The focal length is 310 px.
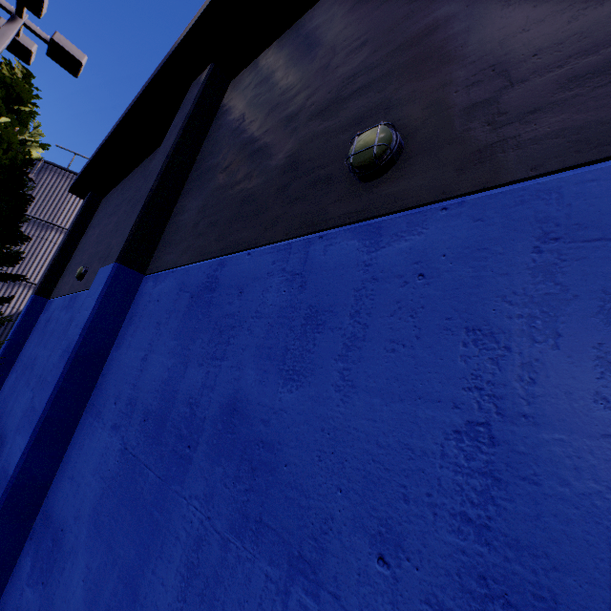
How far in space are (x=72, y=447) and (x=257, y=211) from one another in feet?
14.5

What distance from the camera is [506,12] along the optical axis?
2.32 meters

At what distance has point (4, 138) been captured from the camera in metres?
7.89

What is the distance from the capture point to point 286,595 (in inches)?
66.1

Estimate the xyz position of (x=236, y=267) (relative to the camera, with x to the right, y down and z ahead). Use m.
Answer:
(-0.79, -0.43, 3.47)

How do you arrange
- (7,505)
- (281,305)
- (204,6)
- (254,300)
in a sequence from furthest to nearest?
(204,6) → (7,505) → (254,300) → (281,305)

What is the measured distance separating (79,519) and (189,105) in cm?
729

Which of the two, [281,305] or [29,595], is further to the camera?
[29,595]

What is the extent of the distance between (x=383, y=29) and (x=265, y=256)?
9.57 ft

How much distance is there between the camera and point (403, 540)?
143 cm

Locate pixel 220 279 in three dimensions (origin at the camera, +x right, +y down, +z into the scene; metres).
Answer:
(-1.01, -0.31, 3.61)

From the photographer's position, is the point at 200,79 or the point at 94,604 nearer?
the point at 94,604

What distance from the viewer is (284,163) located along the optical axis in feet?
12.1

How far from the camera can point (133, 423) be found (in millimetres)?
3598

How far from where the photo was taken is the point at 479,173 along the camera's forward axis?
6.34 ft

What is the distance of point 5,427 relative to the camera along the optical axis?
8.11 meters

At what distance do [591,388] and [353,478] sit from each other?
1177 mm

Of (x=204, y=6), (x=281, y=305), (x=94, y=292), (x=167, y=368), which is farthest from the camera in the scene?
(x=204, y=6)

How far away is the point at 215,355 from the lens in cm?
305

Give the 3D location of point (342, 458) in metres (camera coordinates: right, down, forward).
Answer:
(0.21, 0.89, 1.78)

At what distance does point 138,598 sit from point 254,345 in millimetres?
2153

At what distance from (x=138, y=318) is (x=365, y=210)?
4.04 m

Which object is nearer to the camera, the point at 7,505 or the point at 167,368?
the point at 167,368
